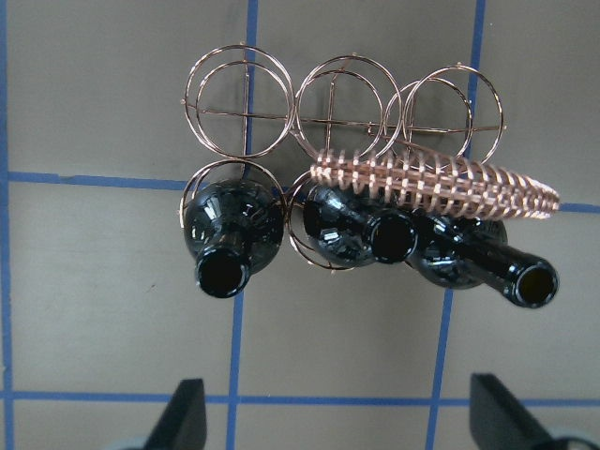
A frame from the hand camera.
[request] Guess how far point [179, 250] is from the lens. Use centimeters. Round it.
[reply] 47 cm or so.
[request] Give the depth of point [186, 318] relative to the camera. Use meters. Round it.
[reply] It's roughly 0.48 m from the lens.
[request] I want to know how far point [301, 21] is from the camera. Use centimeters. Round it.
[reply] About 44 cm.
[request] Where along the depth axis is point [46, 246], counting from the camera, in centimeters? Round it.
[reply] About 46 cm from the camera.
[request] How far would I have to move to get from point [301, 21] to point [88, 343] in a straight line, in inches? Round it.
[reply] About 16 in.
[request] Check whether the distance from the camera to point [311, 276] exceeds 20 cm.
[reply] yes
